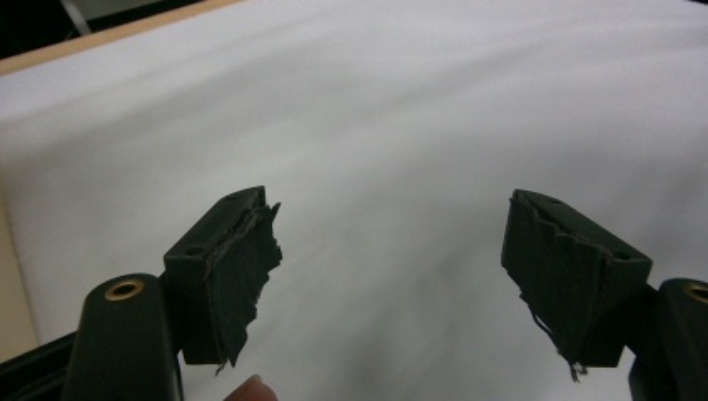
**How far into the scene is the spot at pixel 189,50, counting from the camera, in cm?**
From the viewpoint of this photo, the spot at pixel 189,50 is 35.5 cm away.

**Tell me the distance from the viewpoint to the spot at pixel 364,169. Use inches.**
In camera coordinates, the spot at pixel 364,169 has a depth of 9.2 in.

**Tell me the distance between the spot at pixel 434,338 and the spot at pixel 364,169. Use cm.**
The distance of the spot at pixel 434,338 from the spot at pixel 364,169 is about 11.3 cm.

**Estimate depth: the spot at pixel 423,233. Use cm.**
Relative to the camera, the spot at pixel 423,233 sits at a depth of 19.7 cm.

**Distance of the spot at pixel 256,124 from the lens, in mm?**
In this image, the depth of the spot at pixel 256,124 is roughly 270 mm.

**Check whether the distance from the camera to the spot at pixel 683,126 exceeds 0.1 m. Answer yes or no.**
yes

